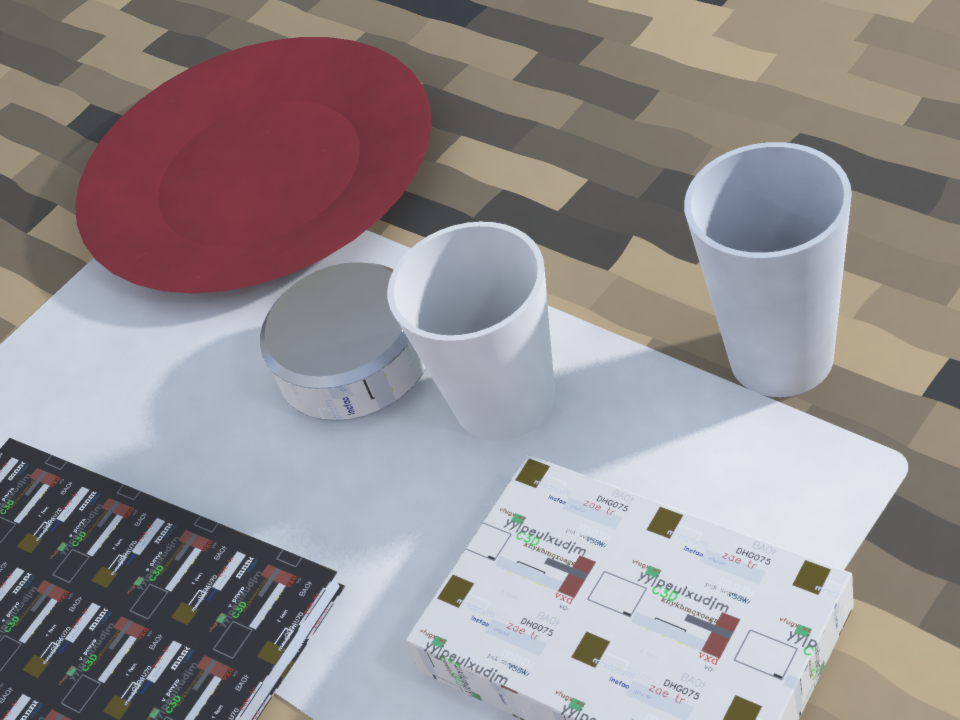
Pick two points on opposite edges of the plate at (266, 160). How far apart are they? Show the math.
Real size ≈ 22.1 cm
Edges: (77, 223), (429, 106)
Size in the image = √((429 − 77)² + (223 − 106)²) = 371 px
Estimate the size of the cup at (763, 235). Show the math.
Real size ≈ 12.0 cm
Edges: (747, 388), (774, 142)
Size in the image = √((774 − 747)² + (388 − 142)²) = 247 px
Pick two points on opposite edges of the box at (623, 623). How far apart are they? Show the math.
Real size ≈ 15.8 cm
Edges: (456, 562), (811, 692)
Size in the image = √((811 − 456)² + (692 − 562)²) = 378 px
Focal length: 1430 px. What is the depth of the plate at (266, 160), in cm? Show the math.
Distance = focal length × real size / size in the image = 1430 × 22.1 / 371 = 85.2 cm
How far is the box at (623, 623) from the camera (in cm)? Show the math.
Distance = focal length × real size / size in the image = 1430 × 15.8 / 378 = 59.8 cm
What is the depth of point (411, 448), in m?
0.709
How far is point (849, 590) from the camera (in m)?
0.586
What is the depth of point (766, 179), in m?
0.649
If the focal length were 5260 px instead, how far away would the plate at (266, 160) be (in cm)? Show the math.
Distance = focal length × real size / size in the image = 5260 × 22.1 / 371 = 313.3 cm
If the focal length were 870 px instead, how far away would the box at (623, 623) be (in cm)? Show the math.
Distance = focal length × real size / size in the image = 870 × 15.8 / 378 = 36.4 cm
